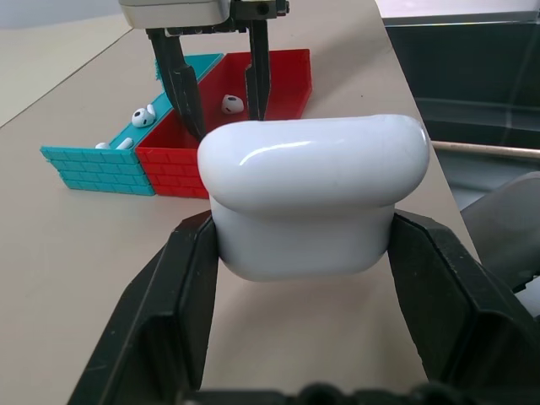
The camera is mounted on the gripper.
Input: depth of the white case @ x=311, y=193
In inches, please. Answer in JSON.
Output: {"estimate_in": 2.9}
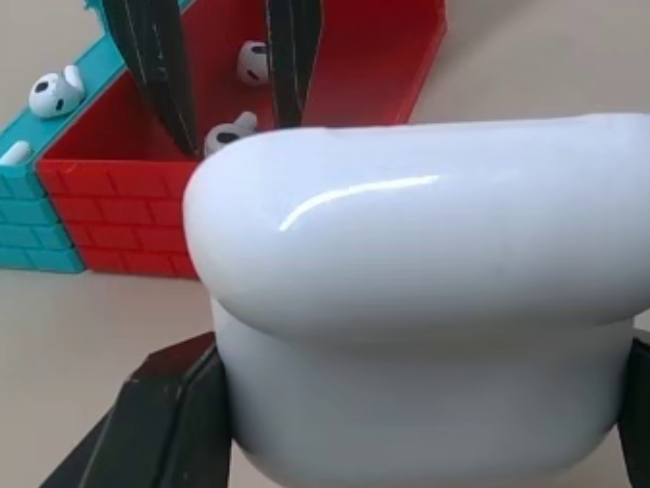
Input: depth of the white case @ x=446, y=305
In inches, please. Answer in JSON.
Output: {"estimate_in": 2.8}
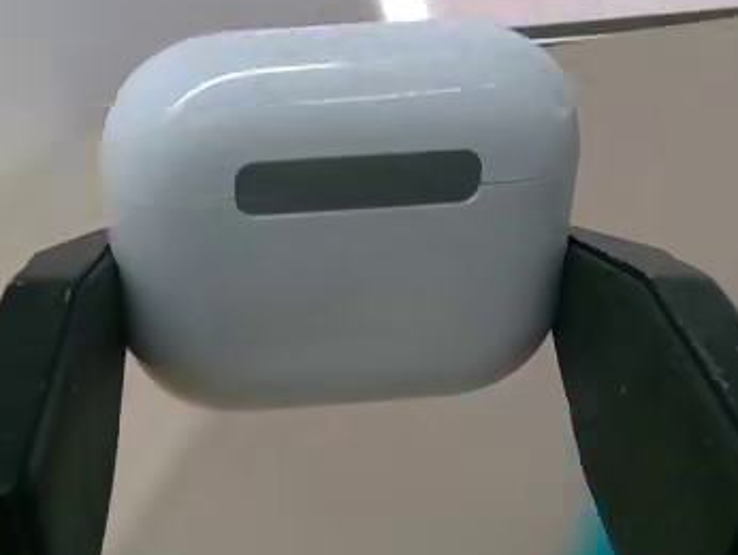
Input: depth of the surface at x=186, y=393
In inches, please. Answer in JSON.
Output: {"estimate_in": 3.7}
